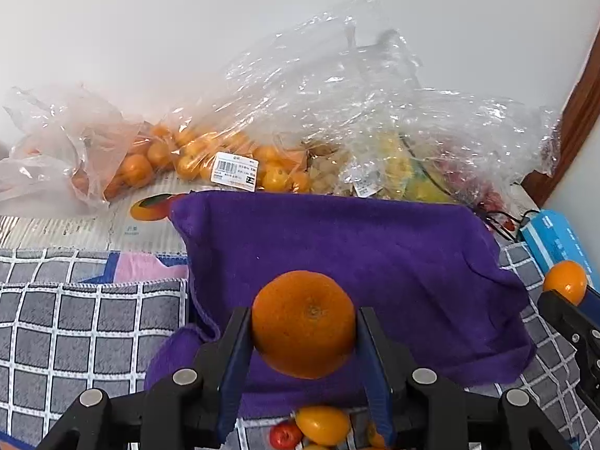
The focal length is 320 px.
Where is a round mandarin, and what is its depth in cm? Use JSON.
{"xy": [304, 323], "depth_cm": 10.4}
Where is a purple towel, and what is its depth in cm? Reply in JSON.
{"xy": [361, 253], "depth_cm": 34.7}
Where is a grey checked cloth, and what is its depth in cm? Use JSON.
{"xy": [64, 342], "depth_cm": 21.4}
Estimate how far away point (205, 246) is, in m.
0.285
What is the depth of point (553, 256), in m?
0.357
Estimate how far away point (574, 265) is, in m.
0.149
